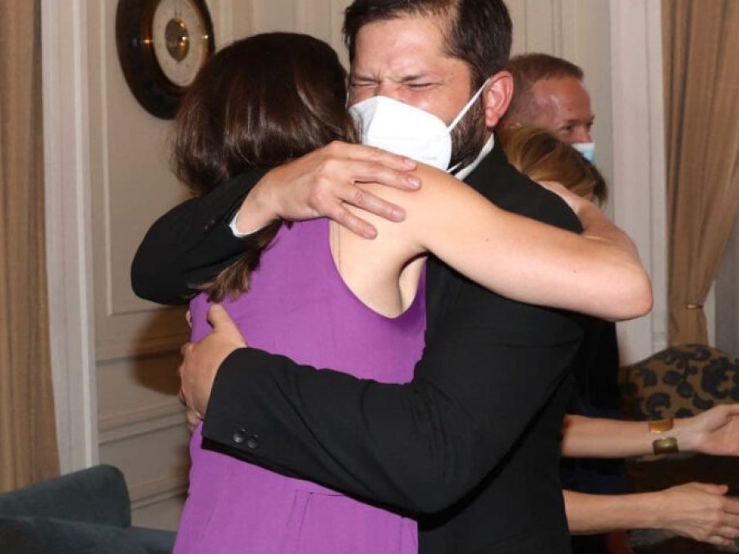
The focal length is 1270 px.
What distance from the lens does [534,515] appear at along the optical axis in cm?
141

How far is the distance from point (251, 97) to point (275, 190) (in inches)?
4.8

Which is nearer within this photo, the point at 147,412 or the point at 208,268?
the point at 208,268

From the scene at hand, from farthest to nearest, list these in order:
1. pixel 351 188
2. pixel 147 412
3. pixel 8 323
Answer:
pixel 147 412 > pixel 8 323 > pixel 351 188

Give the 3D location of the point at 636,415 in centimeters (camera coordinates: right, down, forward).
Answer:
(83, 43, 396)

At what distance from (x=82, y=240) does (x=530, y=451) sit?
9.43ft

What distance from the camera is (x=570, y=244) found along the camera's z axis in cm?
127

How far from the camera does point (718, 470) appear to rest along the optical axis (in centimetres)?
383

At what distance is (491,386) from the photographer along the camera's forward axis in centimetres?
126

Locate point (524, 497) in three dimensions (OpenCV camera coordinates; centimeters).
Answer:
(17, 24, 141)

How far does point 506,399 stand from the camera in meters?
1.27

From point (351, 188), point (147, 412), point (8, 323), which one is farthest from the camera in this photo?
point (147, 412)

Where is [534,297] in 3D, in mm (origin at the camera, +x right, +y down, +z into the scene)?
(162, 20, 1249)

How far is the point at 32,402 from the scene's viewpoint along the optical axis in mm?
3847

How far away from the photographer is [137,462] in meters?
4.62

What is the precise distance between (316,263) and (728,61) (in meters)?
3.63

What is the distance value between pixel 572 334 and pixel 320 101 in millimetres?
370

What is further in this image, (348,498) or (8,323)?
(8,323)

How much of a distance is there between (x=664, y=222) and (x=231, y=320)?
357 centimetres

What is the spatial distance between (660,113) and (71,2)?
213cm

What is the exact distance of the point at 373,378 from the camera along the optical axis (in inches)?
50.8

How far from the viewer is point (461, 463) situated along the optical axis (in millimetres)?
1253

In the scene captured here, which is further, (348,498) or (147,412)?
(147,412)
